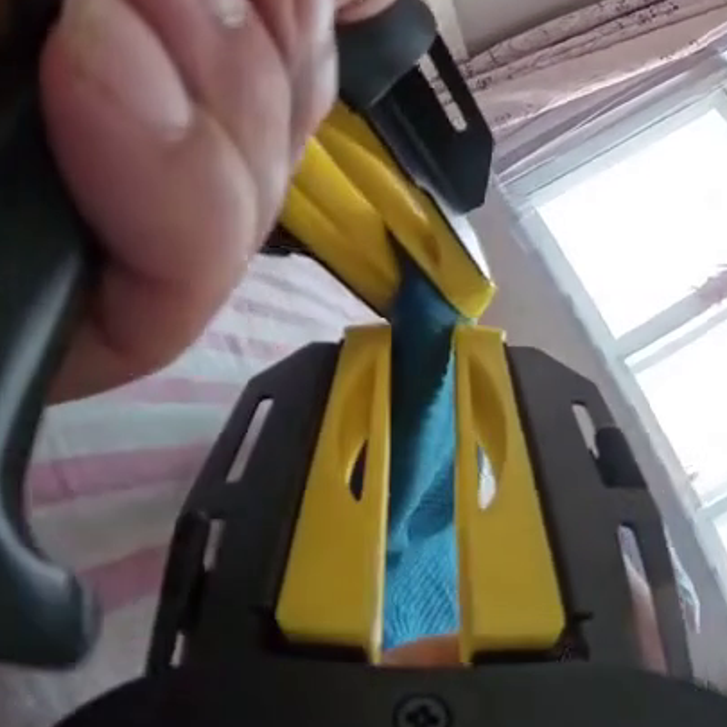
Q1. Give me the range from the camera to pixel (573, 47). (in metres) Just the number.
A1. 2.36

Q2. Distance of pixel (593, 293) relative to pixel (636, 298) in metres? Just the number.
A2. 0.27

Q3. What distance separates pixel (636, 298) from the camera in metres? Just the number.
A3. 2.72

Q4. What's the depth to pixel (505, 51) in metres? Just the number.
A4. 2.50

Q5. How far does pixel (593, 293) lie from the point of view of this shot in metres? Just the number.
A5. 2.82

